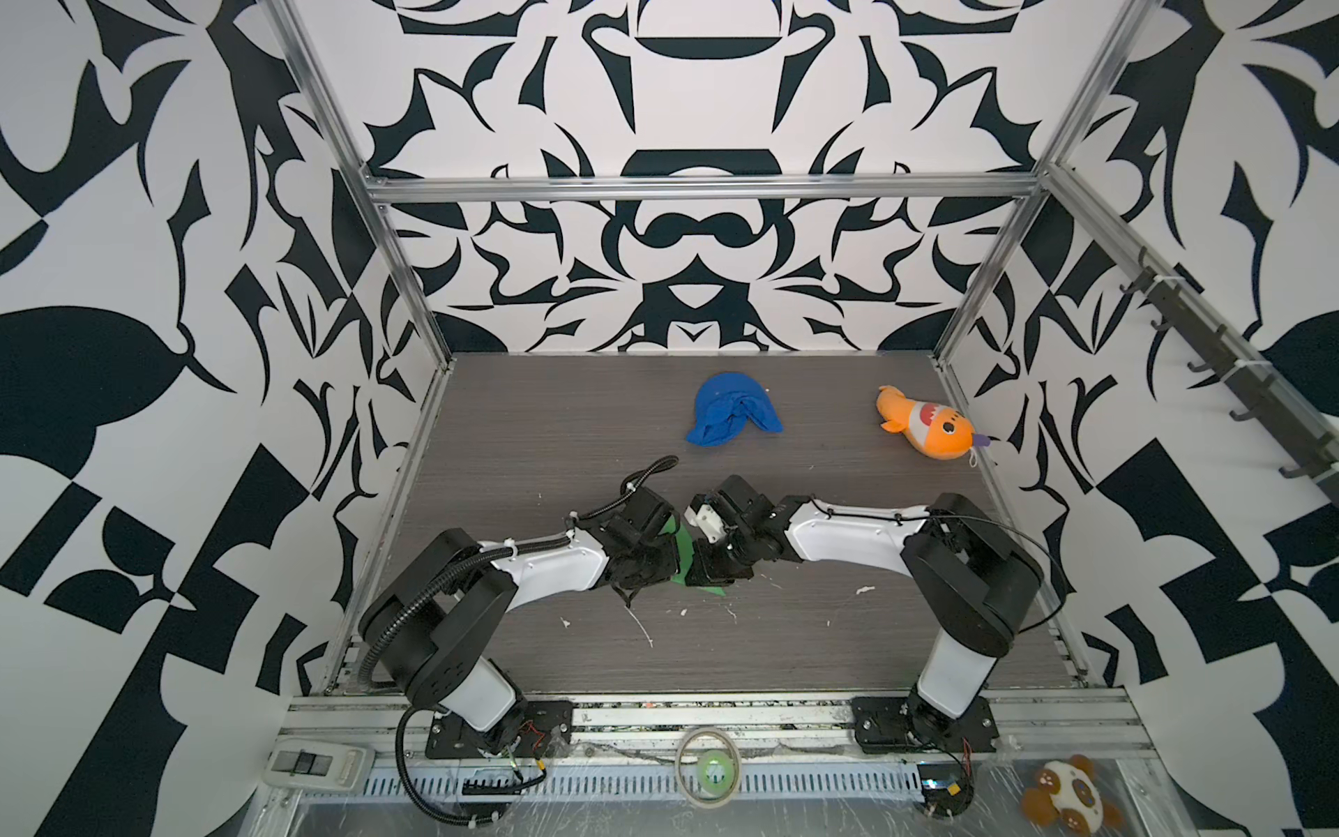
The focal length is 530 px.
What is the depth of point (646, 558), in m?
0.771
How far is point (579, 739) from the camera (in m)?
0.749
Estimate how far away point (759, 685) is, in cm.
79.5
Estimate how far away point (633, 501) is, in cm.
73.0
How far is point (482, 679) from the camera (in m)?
0.569
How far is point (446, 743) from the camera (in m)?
0.740
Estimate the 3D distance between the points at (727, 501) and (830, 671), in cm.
32.1
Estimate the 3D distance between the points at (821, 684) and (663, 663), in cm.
24.1
